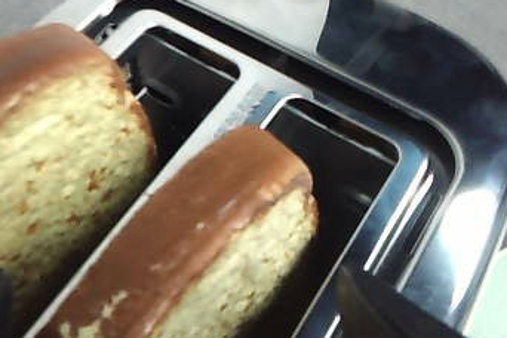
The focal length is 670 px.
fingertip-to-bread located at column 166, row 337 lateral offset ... 3mm left
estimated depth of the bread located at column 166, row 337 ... 126mm
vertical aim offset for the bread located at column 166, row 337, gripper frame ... 11mm down
